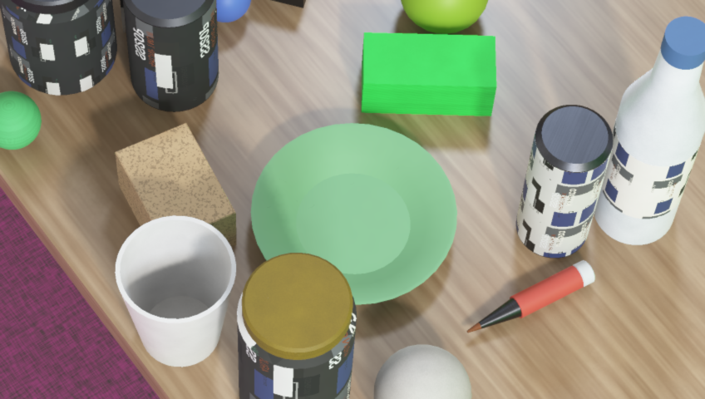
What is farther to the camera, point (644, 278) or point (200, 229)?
point (644, 278)

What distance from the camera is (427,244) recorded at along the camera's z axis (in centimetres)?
154.3

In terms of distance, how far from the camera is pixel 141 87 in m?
1.586

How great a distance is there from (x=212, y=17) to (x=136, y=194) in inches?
5.37

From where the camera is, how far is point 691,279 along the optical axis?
155.2cm

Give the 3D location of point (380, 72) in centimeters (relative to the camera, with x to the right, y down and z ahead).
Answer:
(2.0, -9.3, 157.8)

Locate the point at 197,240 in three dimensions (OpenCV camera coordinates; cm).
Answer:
(-10.6, 2.8, 146.7)

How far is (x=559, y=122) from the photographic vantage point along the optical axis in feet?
4.772

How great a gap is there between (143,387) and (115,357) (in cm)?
5.0

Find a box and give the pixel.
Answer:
(174, 181)

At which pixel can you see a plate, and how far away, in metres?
[357, 207], 1.566 metres

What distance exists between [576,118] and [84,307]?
1194 mm

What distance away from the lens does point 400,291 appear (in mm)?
1515

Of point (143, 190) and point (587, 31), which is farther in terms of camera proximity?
point (587, 31)

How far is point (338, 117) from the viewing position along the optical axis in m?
1.606

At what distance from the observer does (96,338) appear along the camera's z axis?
8.272ft

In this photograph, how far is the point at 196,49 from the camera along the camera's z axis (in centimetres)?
153.5

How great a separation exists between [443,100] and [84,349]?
40.46 inches

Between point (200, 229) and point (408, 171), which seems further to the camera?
point (408, 171)
